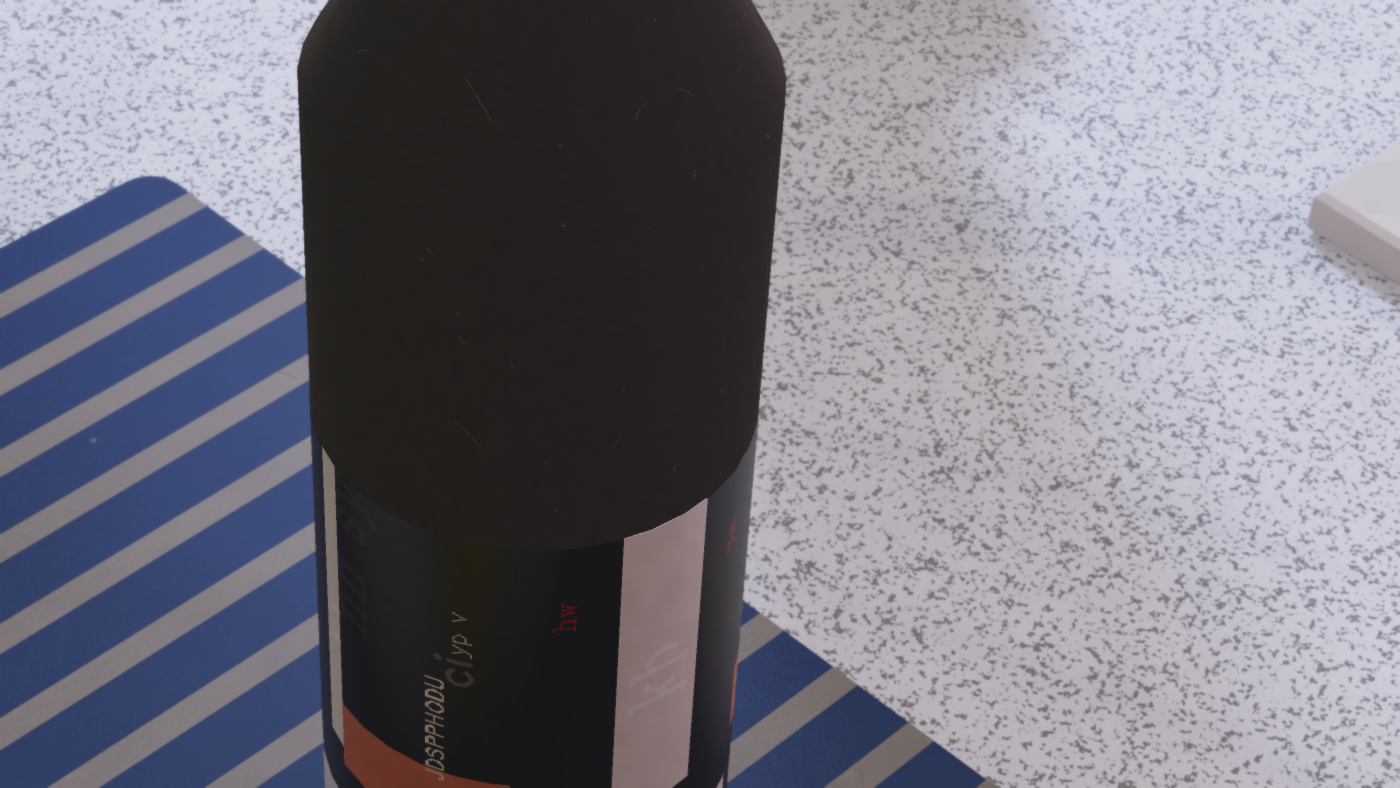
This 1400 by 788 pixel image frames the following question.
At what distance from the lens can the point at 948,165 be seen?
0.952 meters

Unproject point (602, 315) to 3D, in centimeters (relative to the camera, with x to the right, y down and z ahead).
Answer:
(-1.7, -1.4, 57.2)

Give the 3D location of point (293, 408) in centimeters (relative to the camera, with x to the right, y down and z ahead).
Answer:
(-10.7, 0.4, 86.1)

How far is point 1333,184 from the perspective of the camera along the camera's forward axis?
3.058 feet

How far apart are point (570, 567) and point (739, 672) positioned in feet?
0.633

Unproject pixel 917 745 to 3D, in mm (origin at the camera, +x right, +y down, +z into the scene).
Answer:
(52, 84, 785)

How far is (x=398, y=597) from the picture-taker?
2.061ft

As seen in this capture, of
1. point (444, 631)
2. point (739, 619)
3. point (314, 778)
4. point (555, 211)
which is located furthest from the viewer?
point (314, 778)

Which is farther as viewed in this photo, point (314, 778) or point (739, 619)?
point (314, 778)

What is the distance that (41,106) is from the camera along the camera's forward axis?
0.950 meters

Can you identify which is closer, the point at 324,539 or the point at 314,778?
the point at 324,539

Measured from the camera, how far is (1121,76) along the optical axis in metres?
0.988

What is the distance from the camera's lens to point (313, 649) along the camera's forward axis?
79.8 centimetres

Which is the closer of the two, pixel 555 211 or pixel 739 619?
pixel 555 211

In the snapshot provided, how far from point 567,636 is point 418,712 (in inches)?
1.59

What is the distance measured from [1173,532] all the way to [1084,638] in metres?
0.047

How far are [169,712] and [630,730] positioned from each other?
0.172 metres

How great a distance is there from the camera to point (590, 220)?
55.7 cm

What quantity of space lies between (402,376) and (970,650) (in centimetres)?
26.0

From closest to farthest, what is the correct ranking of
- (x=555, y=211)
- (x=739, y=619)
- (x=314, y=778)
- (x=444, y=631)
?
(x=555, y=211) < (x=444, y=631) < (x=739, y=619) < (x=314, y=778)

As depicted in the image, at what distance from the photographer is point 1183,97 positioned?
0.982 meters

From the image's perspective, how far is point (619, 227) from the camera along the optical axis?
56.0cm
